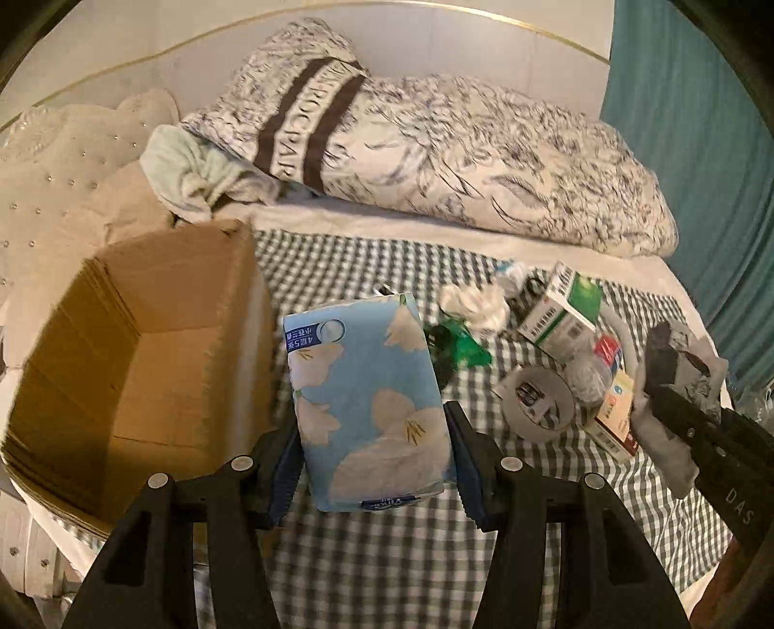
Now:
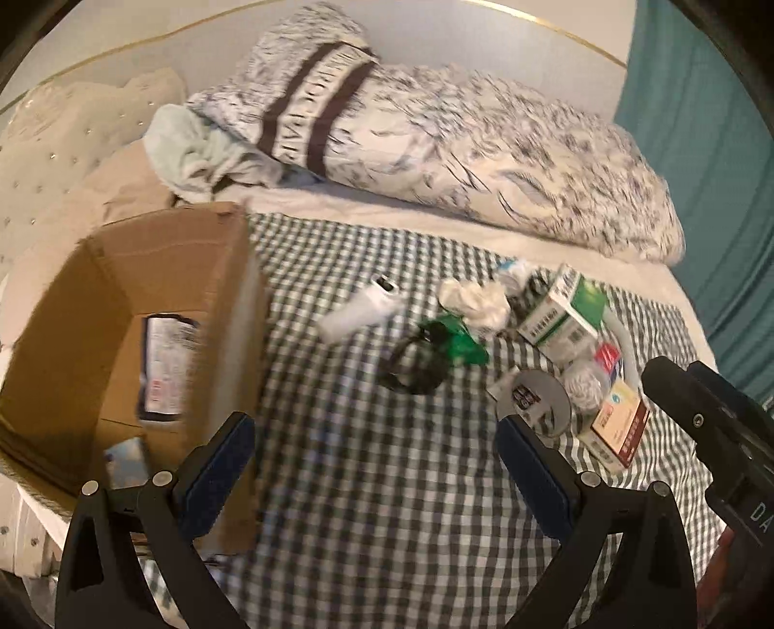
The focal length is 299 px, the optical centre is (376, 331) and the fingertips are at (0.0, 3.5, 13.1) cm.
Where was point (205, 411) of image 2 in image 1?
[223, 420]
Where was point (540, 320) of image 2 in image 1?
[539, 319]
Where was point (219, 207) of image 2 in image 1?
[223, 225]
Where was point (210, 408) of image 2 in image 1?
[227, 417]
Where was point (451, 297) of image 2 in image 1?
[452, 302]
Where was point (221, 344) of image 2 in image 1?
[235, 356]
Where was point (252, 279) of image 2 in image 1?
[259, 293]
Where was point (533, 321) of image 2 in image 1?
[532, 321]
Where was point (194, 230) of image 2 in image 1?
[200, 247]
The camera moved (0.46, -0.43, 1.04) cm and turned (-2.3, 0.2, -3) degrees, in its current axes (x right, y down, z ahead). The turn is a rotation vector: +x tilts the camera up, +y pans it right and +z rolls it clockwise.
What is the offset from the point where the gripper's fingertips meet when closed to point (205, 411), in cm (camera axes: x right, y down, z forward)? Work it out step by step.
Match in image 1: (223, 420)
Lens distortion: too large to triangulate
Depth by eye ≈ 14.5 cm
Right of the camera ≈ -9.7 cm
Down from the camera ≈ 4.5 cm
Offset = (right, down, depth) - fingertips = (-9.7, 4.5, 14.5) - (0.0, 3.5, 13.1) = (-9.7, 1.0, 1.4) cm
Between the fingers? no
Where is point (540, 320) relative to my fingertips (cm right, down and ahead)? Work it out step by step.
Match in image 1: (539, 319)
Lens distortion: too large to triangulate
Depth by eye ≈ 30.8 cm
Right of the camera ≈ 18.9 cm
Down from the camera ≈ -1.3 cm
Offset = (right, down, depth) - fingertips = (18.9, -1.3, 30.8) - (0.0, 3.5, 13.1) = (18.9, -4.8, 17.7) cm
Between the fingers? no
